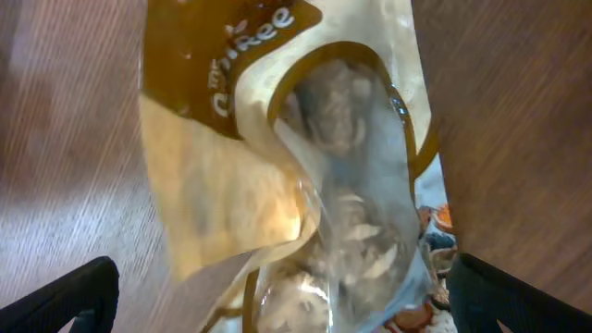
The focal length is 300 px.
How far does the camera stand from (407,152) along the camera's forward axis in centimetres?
13.9

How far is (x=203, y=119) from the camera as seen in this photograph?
0.103m

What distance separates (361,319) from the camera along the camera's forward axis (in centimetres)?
11.9

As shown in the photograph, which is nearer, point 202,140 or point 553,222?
point 202,140

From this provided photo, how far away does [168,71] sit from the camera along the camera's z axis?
0.085m

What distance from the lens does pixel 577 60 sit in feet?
0.421

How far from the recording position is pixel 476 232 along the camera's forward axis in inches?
5.98

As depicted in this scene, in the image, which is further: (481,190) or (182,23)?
(481,190)

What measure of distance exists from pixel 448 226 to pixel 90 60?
202 millimetres

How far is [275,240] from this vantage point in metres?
0.114

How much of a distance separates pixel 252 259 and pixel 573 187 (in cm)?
15.2

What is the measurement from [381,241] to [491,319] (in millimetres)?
46

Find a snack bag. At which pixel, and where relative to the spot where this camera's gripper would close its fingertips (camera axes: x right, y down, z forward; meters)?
(314, 166), offset (0.008, -0.034, 0.018)

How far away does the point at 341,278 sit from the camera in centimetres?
11.7

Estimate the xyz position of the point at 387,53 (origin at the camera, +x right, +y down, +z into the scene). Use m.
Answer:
(0.037, -0.047, 0.124)

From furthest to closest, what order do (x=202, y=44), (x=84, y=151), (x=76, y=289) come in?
(x=84, y=151)
(x=202, y=44)
(x=76, y=289)

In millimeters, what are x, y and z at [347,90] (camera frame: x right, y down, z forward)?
(19, -30, 116)

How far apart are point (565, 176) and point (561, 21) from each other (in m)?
0.069
